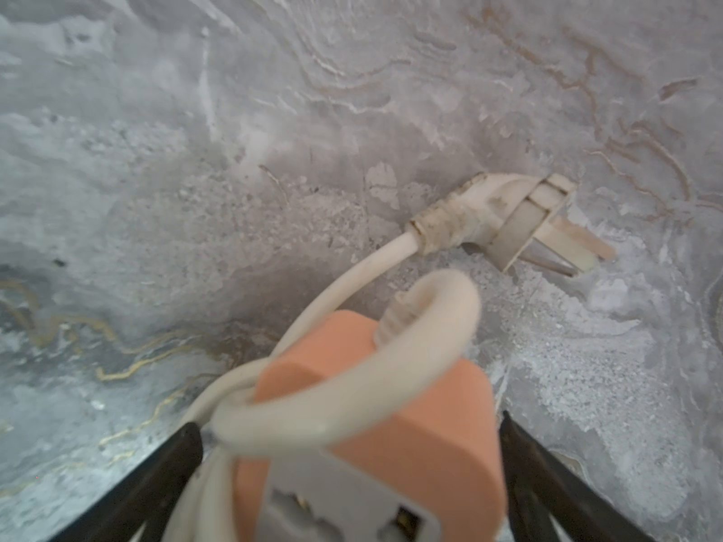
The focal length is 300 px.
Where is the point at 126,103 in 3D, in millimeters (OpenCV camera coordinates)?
(-70, -47, 87)

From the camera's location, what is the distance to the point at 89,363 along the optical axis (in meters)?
0.09

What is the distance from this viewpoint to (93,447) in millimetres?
96

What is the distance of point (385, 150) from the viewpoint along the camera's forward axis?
0.11 meters

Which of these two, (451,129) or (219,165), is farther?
(451,129)

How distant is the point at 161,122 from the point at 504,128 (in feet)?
0.41

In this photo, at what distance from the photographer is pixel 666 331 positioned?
0.541ft

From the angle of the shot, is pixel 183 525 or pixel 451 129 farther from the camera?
pixel 451 129

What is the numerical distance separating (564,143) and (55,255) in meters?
0.19

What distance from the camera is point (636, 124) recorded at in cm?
14.3

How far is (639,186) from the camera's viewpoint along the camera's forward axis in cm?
14.8

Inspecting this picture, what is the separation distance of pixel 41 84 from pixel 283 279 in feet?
0.28

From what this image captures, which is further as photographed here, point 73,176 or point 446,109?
point 446,109

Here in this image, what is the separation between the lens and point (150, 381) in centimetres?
9.8

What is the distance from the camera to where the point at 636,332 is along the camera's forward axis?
15.9cm

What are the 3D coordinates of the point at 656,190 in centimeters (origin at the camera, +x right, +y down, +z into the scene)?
(14.3, -3.6, 15.1)

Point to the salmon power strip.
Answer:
(338, 343)

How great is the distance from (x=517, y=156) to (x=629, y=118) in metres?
0.06
